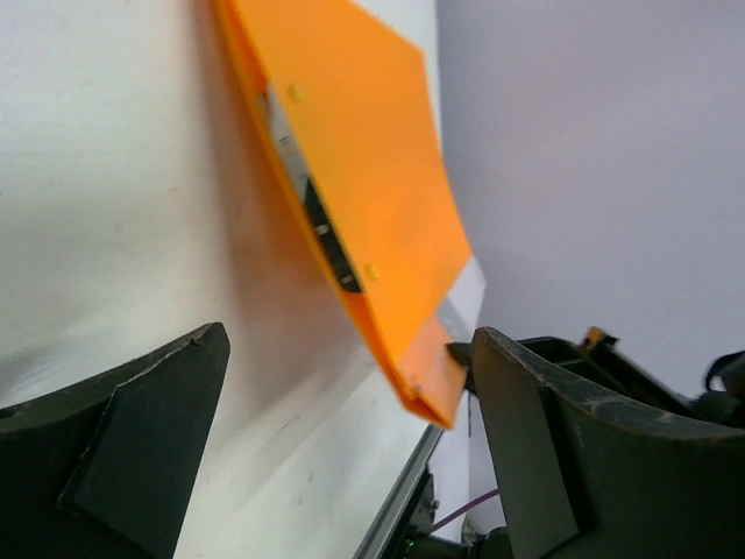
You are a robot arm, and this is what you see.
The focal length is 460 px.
### i need the depth for the orange folder located at [347, 80]
Use meters.
0.240

### Can you confirm the jaws are lined up with the orange folder located at [347, 80] to within 0.02 metres? Reply YES or NO.
YES.

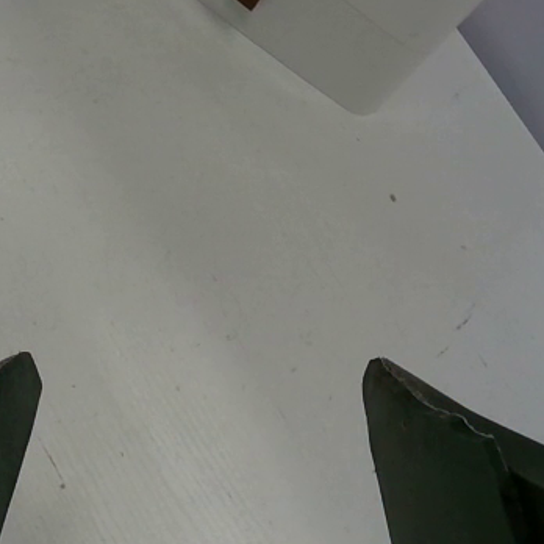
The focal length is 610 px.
### i need the depth for the drawer located at [299, 22]
Use meters.
0.454

